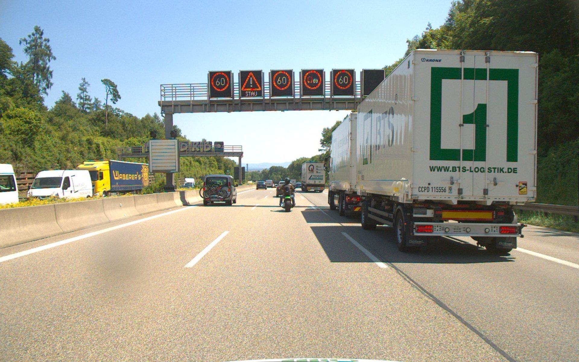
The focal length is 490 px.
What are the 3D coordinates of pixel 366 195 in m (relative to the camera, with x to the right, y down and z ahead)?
(2.30, 0.53, 15.56)

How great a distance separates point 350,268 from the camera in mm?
8674

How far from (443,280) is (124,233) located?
975 centimetres

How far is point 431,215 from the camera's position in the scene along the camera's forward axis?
940cm

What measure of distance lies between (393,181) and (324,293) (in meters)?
5.40

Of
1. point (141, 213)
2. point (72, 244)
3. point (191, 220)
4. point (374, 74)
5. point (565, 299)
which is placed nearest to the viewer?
point (565, 299)

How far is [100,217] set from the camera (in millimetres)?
16371

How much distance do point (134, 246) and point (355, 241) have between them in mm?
5466

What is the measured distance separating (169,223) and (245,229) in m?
3.33

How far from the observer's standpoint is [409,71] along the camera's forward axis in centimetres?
1015

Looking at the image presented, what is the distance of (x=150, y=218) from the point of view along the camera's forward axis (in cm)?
1952

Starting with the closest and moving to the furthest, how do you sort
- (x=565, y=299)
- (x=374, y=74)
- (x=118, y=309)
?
(x=118, y=309), (x=565, y=299), (x=374, y=74)

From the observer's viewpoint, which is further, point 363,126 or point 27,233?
point 363,126

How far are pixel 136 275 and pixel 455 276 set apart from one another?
5.23 metres

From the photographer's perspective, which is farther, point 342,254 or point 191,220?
point 191,220

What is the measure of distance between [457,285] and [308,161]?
2259 inches

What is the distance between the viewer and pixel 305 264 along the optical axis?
905 cm

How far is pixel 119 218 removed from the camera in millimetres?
17885

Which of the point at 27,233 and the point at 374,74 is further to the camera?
the point at 374,74

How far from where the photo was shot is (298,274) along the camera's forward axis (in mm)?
8022

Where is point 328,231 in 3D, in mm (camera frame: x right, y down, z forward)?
(1071, 1582, 15034)

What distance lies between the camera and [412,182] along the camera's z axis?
9.87 metres

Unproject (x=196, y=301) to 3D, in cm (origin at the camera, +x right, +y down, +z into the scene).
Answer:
(-126, 151, 625)
